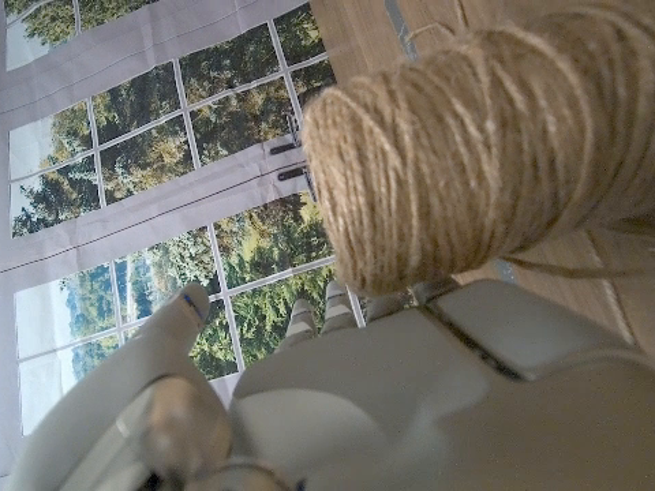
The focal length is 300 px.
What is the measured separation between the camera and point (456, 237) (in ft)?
0.31

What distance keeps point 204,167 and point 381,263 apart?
51.2 centimetres

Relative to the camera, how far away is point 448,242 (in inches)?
3.72

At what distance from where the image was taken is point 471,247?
0.321 ft

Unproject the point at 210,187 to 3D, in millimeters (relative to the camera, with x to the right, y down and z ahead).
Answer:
(-209, -95, 516)

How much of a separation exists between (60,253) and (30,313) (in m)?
0.11

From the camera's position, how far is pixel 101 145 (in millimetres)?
546

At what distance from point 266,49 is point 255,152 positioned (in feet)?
0.65

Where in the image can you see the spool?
(519,137)

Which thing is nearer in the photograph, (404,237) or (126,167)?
(404,237)

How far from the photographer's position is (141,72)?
1.883ft

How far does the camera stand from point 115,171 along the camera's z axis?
0.53 metres

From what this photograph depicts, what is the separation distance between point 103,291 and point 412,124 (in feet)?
1.95

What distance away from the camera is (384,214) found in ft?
0.29

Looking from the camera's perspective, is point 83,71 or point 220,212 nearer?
point 220,212

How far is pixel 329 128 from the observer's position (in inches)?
3.48

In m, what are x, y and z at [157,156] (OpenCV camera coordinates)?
(-0.323, -0.156, 0.535)
